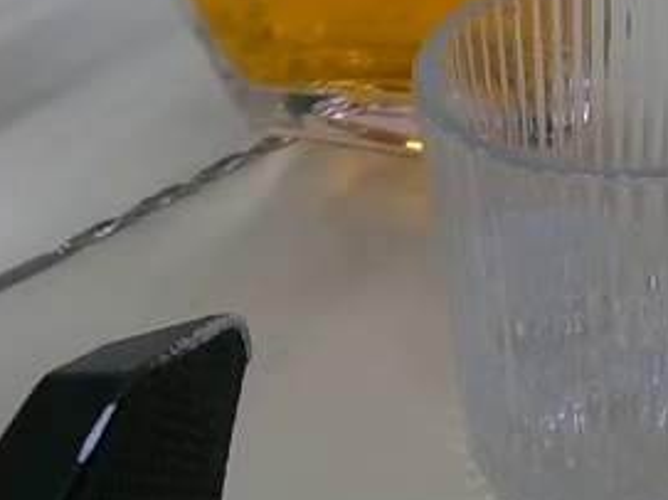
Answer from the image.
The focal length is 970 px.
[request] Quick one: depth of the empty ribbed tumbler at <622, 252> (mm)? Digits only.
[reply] 140
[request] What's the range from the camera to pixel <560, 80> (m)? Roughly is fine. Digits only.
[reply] 0.19
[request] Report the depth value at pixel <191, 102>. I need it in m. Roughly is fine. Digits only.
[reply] 0.34
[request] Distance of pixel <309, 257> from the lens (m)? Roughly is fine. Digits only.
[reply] 0.27
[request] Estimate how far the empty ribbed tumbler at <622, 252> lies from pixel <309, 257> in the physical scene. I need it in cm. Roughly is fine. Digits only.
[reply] 14
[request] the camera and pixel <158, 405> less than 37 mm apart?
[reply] no
